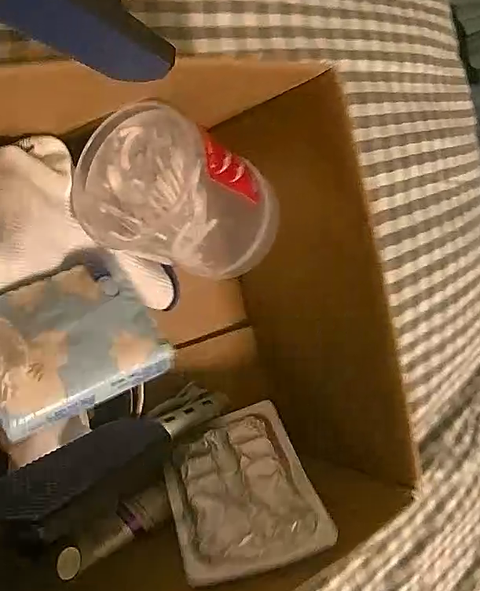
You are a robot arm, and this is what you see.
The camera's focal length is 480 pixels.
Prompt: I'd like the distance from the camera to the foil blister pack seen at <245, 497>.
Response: 22.4 cm

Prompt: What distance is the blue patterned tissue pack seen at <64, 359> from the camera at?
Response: 16.0 cm

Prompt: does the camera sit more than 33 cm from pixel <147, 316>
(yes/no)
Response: no

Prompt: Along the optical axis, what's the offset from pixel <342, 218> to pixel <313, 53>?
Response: 10.2 cm

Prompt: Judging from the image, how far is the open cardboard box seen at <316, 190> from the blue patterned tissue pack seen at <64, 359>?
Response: 12.9 cm

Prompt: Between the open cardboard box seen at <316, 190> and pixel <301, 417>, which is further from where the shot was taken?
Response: pixel <301, 417>

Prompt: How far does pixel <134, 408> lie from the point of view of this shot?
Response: 21.9 cm

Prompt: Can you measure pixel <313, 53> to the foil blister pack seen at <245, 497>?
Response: 28.6 cm

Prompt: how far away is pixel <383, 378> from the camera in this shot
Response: 21.5 cm

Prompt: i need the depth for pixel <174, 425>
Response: 24.0 cm

